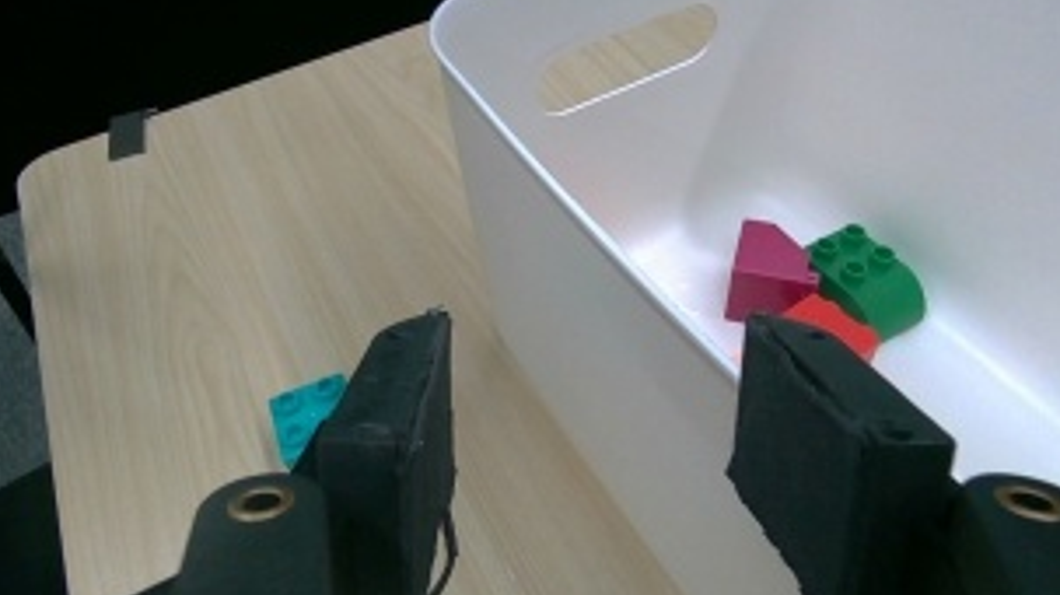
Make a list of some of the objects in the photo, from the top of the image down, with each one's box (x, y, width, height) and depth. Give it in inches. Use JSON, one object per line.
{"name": "red toy block", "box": [724, 220, 95, 102], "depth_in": 11.9}
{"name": "teal toy block", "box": [808, 224, 119, 116], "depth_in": 12.1}
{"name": "red toy block", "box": [784, 294, 98, 66], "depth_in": 11.4}
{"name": "teal toy block", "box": [269, 374, 77, 95], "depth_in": 11.7}

